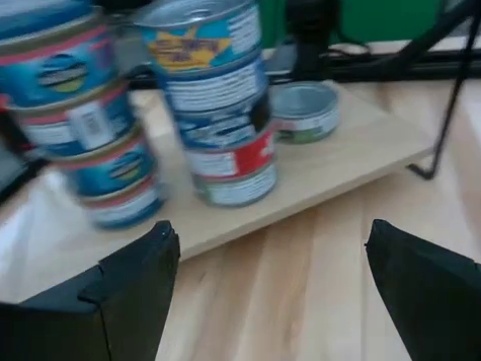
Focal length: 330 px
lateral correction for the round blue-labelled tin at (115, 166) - Left
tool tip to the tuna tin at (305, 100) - 11 inches
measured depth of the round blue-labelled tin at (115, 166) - 10 inches
